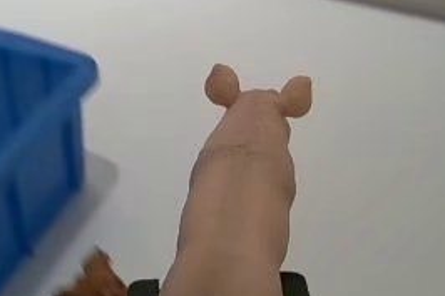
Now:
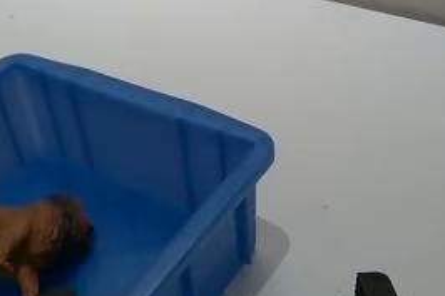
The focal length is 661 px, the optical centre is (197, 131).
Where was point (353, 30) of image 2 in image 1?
out of view
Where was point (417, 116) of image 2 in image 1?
[236, 56]
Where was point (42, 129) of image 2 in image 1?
out of view
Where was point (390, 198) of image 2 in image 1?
[213, 128]
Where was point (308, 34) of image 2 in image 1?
out of view
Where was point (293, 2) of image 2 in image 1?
out of view
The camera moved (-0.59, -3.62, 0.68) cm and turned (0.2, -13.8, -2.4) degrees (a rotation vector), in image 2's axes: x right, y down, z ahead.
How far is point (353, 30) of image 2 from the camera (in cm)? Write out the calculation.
Match in image 1: out of view, so can't triangulate
Estimated depth: about 50.8 cm
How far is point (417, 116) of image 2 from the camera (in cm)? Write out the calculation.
Match in image 1: (236, 56)
Lens distortion: small
Corrected for the turn = (236, 56) rotated by (-0.2, 13.8, 2.4) degrees = (405, 60)
Disparity in y = 60 - 116 = -56 px
Pixels from centre = 60 - 131 = -71 px
Depth = (focal length * move down - pixels from centre * move ahead) / disparity = (661 * (-3.62) - (-71) * 0.68) / (-56) = (-2392.82 - (-48.28)) / (-56) = -2344.54 / (-56) = 41.9 cm
